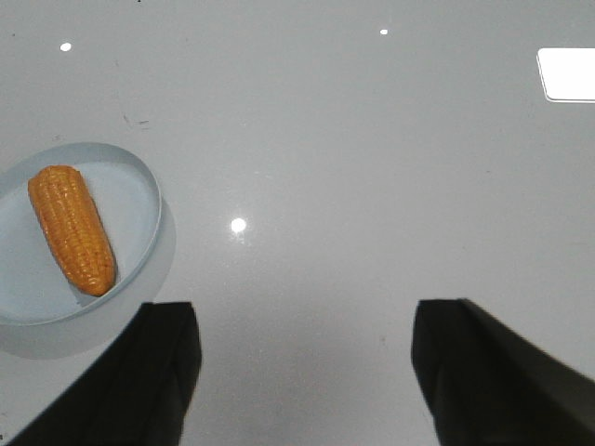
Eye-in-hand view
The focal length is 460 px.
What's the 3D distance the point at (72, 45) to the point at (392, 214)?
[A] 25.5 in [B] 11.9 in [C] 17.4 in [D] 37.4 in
[C] 17.4 in
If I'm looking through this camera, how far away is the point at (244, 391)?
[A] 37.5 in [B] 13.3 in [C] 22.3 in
[B] 13.3 in
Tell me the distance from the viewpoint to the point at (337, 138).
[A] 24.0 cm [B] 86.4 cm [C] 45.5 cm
[C] 45.5 cm
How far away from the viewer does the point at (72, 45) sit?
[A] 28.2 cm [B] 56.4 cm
[B] 56.4 cm
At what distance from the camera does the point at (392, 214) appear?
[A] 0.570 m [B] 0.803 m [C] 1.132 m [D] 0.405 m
[D] 0.405 m
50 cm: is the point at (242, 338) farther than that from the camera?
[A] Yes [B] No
[B] No
